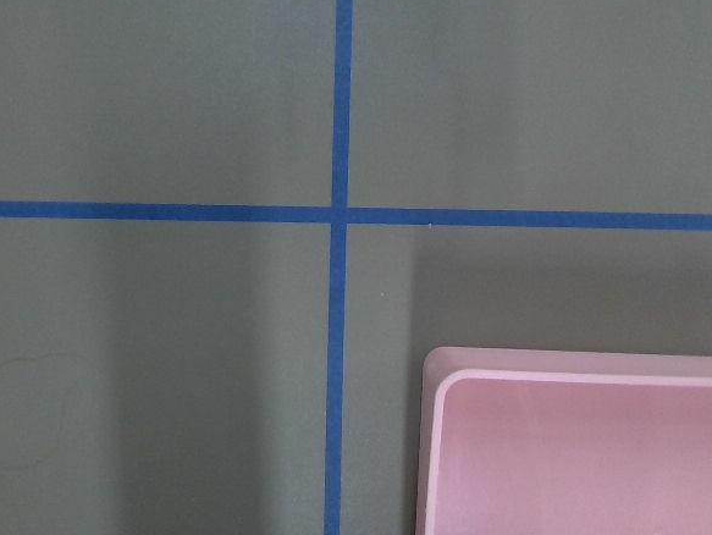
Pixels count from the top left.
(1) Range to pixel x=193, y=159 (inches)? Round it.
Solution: About 14 in from the camera.
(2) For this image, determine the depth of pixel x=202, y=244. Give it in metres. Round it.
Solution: Approximately 0.35 m.
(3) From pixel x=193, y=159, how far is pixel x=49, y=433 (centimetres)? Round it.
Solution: About 19 cm apart.
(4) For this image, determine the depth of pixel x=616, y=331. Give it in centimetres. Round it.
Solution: Its depth is about 36 cm.
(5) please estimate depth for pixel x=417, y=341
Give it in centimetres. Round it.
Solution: Roughly 35 cm from the viewpoint.
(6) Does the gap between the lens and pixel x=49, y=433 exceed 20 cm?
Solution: yes
